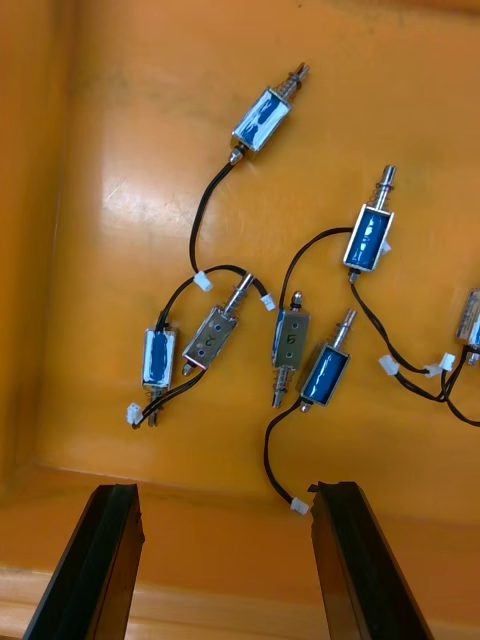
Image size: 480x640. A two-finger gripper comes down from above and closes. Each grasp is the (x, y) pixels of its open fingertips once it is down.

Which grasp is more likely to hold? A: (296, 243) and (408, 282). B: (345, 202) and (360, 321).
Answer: A

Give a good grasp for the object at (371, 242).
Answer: [[325, 233], [392, 258]]

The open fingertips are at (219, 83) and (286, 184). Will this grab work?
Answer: Yes

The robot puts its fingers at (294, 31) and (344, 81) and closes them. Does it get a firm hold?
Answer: No

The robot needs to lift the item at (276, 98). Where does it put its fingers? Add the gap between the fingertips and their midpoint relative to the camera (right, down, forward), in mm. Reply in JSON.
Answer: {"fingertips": [[238, 92], [298, 142]], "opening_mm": 38, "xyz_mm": [19, -96, 195]}

